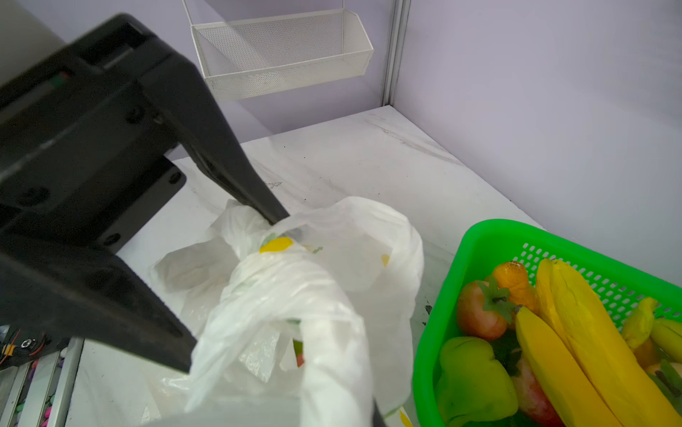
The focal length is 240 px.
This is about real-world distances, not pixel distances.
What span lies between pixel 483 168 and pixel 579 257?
0.921 ft

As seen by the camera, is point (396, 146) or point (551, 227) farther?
point (396, 146)

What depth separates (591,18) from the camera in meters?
0.32

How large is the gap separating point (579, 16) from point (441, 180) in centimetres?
28.4

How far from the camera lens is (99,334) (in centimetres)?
7.5

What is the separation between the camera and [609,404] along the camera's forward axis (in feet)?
0.69

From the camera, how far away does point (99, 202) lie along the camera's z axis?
10.7 cm

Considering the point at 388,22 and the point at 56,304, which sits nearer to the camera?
the point at 56,304

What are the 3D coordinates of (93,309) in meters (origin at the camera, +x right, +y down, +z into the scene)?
(-0.077, 0.028, 0.074)

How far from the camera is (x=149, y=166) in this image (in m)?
0.12

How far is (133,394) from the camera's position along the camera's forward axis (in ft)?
0.91

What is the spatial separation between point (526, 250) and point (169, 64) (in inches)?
15.29

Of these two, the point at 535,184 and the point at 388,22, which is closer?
the point at 535,184

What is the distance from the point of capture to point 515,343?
0.914 ft

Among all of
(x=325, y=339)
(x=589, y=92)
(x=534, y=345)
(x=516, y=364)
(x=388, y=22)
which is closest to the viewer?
(x=325, y=339)

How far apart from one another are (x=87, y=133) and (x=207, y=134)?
0.122 feet

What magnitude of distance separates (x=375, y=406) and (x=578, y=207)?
1.656 ft

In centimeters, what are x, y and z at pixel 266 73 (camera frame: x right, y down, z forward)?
(-13.5, -23.6, 42.7)

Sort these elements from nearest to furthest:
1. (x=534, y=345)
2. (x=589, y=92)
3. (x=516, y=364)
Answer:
(x=534, y=345), (x=516, y=364), (x=589, y=92)

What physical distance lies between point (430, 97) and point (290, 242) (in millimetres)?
638

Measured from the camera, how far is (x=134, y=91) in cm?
8.5

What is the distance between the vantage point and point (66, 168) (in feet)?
0.27

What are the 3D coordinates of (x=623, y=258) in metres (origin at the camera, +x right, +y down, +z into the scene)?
(0.415, 0.061, 0.368)
